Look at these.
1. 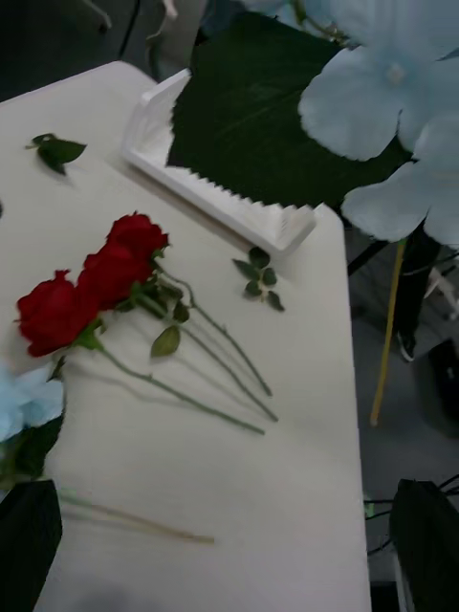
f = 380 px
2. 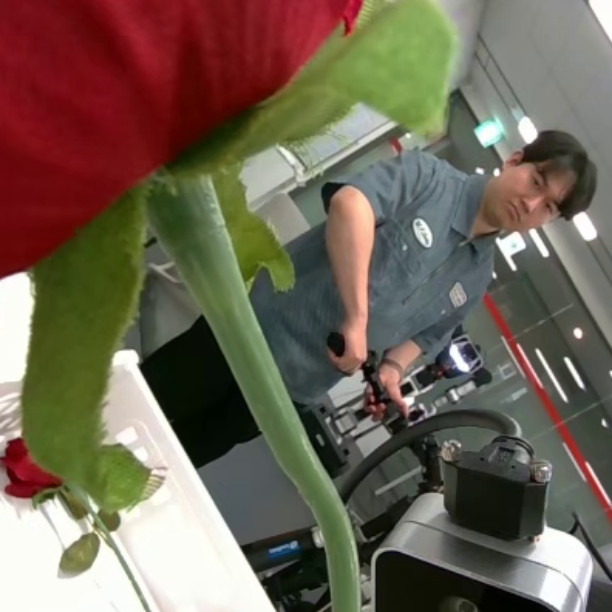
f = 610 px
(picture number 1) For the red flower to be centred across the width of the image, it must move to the right.
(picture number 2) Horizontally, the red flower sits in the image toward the left.
